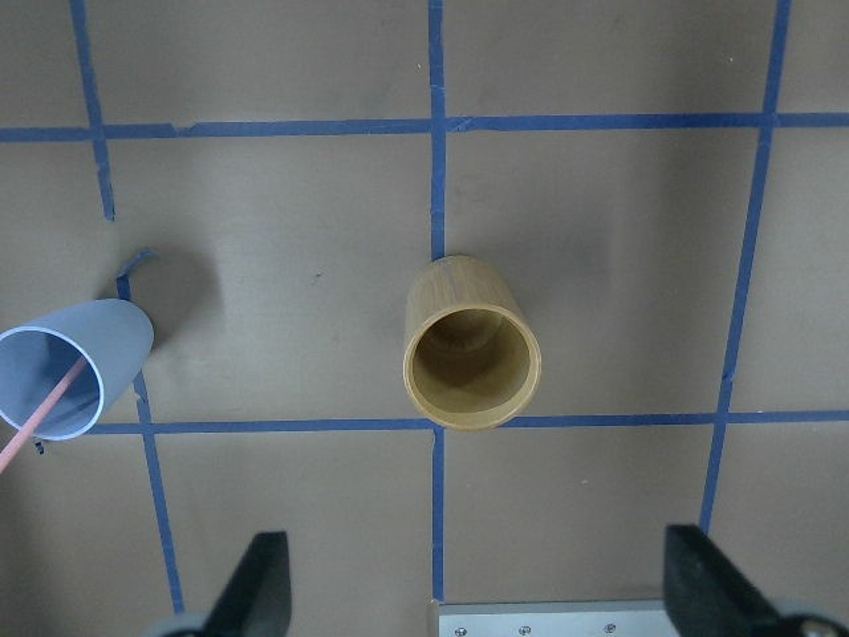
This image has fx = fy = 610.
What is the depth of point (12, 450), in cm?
38.1
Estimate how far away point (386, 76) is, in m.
0.43
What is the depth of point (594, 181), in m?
0.45
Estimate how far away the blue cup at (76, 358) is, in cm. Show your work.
True size: about 9.1 cm
Edges: (76, 305), (76, 435)
Size in pixels = 435 - 305 = 130 px
Distance from the camera = focal length * true size / size in pixels = 610 * 9.1 / 130 = 42.7 cm
